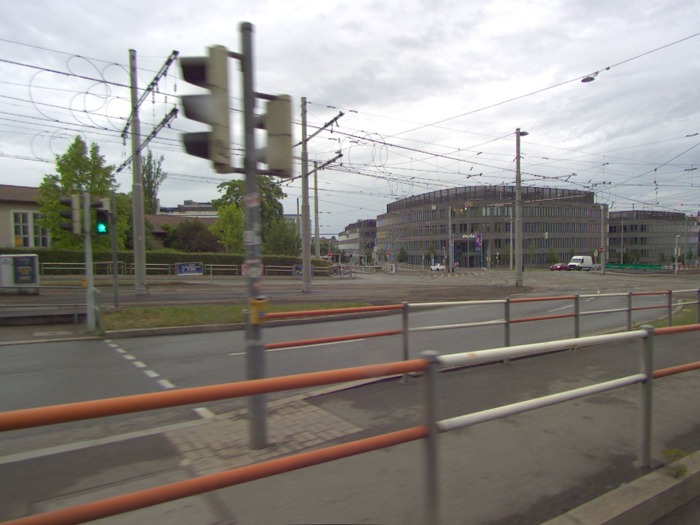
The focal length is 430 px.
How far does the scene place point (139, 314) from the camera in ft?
35.3

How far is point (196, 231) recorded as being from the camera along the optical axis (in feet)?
174

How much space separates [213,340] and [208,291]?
32.5 ft

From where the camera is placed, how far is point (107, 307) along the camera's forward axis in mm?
11093

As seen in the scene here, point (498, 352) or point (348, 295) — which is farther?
point (348, 295)

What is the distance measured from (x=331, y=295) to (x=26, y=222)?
41.4 meters

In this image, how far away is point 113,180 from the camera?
116 feet

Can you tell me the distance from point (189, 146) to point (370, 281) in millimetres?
27051

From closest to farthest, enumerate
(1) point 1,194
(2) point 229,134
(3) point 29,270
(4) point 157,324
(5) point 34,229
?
(2) point 229,134
(4) point 157,324
(3) point 29,270
(1) point 1,194
(5) point 34,229

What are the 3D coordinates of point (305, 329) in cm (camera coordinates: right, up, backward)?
(-113, -159, -1064)

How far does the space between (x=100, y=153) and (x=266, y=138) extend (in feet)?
121

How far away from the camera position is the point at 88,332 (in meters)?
9.44

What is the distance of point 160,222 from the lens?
189 feet

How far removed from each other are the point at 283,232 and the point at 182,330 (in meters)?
40.5

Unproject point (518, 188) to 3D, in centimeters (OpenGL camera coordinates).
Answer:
(1169, 497, -3037)

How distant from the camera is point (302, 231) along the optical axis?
2099 centimetres

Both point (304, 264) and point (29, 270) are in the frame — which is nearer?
point (29, 270)

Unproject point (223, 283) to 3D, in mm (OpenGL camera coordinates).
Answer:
(-6836, -1105, -23051)

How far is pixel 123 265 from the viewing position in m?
32.4

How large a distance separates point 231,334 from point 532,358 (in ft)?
20.4

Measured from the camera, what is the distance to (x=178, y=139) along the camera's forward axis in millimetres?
3016

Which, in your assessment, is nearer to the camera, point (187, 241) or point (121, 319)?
point (121, 319)

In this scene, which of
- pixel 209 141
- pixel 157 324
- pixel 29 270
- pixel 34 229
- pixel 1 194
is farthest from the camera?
pixel 34 229
